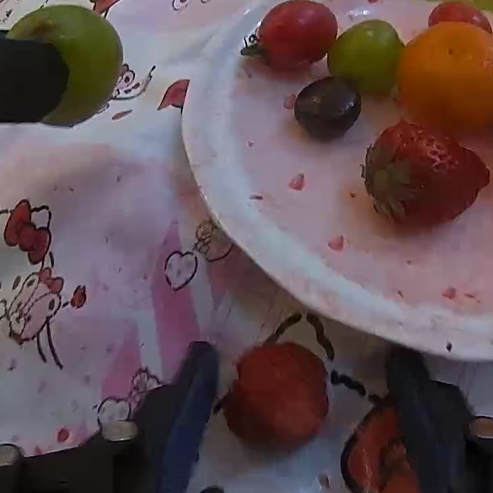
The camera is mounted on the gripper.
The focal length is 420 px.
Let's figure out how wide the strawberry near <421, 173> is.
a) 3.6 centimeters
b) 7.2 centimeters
a
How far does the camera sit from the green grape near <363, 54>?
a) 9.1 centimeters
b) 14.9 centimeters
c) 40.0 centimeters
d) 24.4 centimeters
b
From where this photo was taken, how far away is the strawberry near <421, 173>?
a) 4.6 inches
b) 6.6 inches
a
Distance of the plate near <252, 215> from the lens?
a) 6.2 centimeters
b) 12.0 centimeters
b
